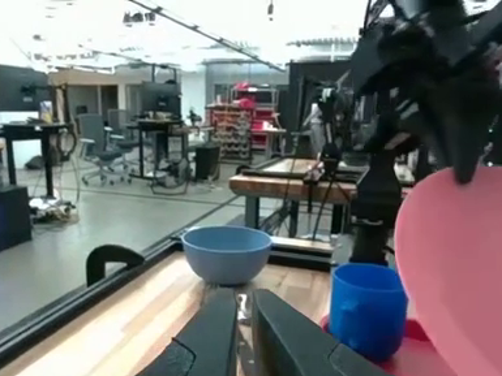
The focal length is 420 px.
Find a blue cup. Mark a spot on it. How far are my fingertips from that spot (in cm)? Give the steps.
Where the fingertips would meet: at (249, 311), depth: about 11.0 cm
Blue cup: at (368, 312), depth: about 45.5 cm
Ahead = object depth - fingertip depth = 45.5 - 11.0 = 34.5 cm
Right of the fingertips: about 16.1 cm
Down from the fingertips: about 6.2 cm
Total distance = sqrt(ahead^2 + right^2 + down^2) = sqrt(34.5^2 + 16.1^2 + 6.2^2) = 38.6 cm
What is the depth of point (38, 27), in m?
5.054
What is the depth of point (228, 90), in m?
5.271
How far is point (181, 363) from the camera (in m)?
0.067
